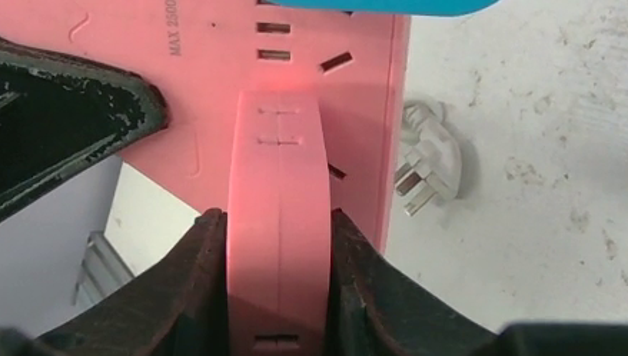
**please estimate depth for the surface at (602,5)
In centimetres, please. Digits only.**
26.9

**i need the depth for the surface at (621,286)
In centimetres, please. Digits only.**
25.1

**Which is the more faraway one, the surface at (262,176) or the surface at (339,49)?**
surface at (339,49)

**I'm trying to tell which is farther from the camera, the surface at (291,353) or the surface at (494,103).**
surface at (494,103)

